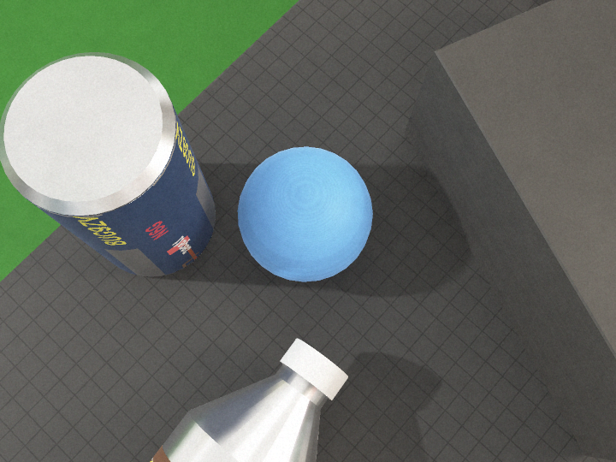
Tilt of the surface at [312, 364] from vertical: 85 degrees
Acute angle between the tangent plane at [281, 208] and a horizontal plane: 23 degrees
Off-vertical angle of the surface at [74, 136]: 90 degrees
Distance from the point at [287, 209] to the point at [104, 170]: 9 cm
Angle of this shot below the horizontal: 75 degrees
